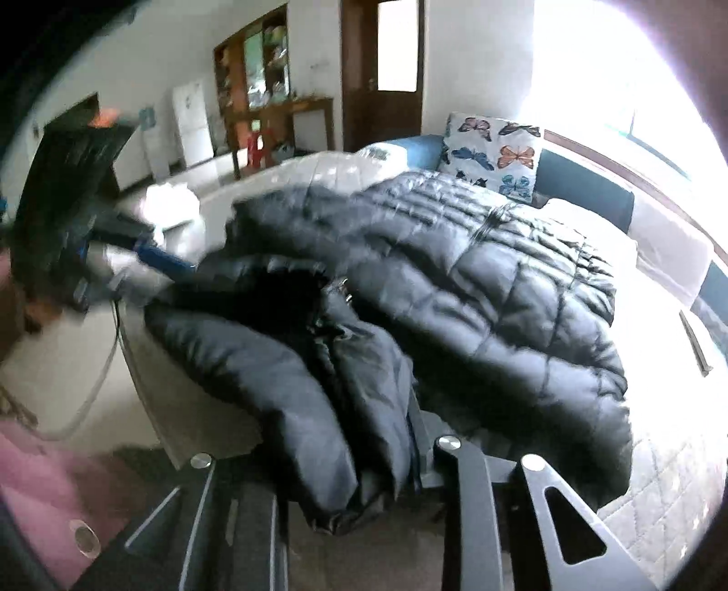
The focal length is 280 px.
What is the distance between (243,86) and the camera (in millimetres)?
2156

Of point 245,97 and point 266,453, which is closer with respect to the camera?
point 266,453

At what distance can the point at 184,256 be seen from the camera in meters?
0.325

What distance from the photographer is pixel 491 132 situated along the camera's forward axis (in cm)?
107.9

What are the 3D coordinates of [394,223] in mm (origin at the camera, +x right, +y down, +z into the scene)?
(26, -72, 224)

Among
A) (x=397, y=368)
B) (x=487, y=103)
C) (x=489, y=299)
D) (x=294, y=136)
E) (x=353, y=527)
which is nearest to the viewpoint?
(x=353, y=527)

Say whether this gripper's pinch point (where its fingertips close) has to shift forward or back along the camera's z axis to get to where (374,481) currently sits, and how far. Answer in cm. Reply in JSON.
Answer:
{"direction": "back", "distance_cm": 6.2}

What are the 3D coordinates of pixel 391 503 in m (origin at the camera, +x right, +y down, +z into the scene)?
(0.008, 0.053, 0.064)

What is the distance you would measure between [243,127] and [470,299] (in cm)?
306.1

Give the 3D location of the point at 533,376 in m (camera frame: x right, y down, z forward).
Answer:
(0.088, 0.034, 0.123)

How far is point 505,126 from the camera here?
40.35 inches

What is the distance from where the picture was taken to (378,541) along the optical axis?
12.2 centimetres

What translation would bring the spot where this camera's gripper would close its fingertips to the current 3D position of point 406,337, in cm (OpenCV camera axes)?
(2.2, -2.2, 2.1)

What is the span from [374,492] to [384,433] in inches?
0.68

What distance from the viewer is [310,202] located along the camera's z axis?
0.246 metres

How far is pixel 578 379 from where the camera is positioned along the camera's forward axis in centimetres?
12.2

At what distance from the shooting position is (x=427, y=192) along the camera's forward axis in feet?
1.239

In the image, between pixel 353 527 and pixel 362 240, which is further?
pixel 362 240

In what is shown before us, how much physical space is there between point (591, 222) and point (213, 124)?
3.808m

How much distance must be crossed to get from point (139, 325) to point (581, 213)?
4.687 feet

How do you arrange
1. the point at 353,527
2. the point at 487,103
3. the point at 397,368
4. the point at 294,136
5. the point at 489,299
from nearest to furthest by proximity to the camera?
the point at 353,527 < the point at 397,368 < the point at 489,299 < the point at 487,103 < the point at 294,136

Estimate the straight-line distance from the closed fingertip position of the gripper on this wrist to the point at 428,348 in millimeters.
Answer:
41

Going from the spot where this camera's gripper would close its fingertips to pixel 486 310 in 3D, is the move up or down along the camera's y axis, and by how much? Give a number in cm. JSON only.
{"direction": "up", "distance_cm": 3.7}

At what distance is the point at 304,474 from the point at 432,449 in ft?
0.123

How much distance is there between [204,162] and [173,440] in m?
3.614

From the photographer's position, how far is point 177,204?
381 mm

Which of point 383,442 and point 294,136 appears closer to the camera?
point 383,442
